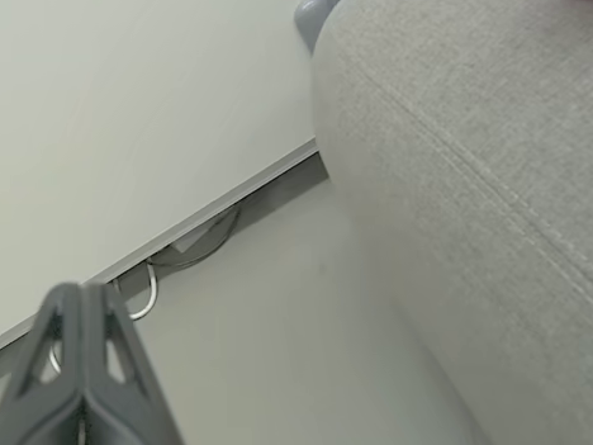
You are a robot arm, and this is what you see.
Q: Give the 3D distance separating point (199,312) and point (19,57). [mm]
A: The vector from point (199,312) to point (19,57) has a length of 383 mm.
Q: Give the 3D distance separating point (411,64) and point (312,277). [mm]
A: The vector from point (411,64) to point (312,277) has a length of 436 mm.
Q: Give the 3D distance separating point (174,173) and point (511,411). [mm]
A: The vector from point (174,173) to point (511,411) has a length of 551 mm.
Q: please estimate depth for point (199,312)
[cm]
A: Point (199,312) sits 80.0 cm from the camera.
